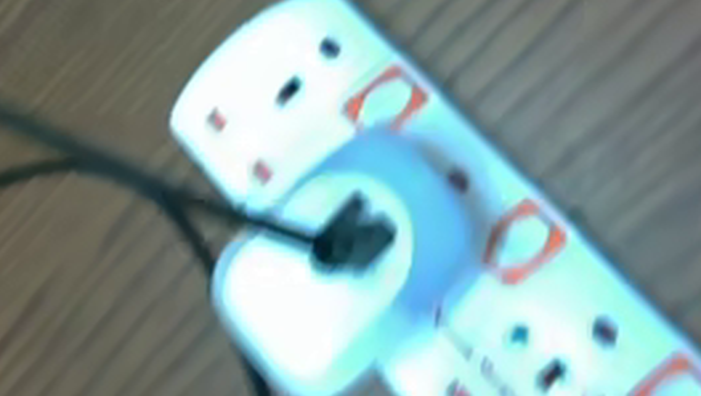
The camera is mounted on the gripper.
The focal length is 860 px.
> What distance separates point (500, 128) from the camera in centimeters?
About 26.4 centimeters
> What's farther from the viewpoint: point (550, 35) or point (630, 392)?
Point (550, 35)
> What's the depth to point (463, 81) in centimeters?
About 26.9 centimeters
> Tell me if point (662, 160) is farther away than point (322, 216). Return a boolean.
True
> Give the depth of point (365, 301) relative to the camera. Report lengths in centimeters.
About 21.3 centimeters
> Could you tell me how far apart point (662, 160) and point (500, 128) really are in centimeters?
About 4.5 centimeters
